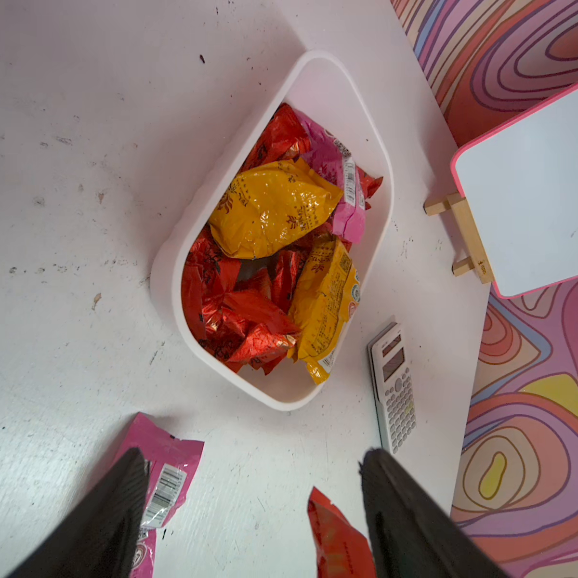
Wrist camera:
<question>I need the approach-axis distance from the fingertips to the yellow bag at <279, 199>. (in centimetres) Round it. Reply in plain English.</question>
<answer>In the gripper's forward direction, the gap from the tips to the yellow bag at <279, 199> measures 17 centimetres.</answer>
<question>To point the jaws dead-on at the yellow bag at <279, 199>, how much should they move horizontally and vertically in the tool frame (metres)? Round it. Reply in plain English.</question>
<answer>To center the yellow bag at <279, 199> on the tool axis, the gripper moves 0.02 metres right and 0.04 metres up.</answer>
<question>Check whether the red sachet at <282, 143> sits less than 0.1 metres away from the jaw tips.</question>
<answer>no</answer>
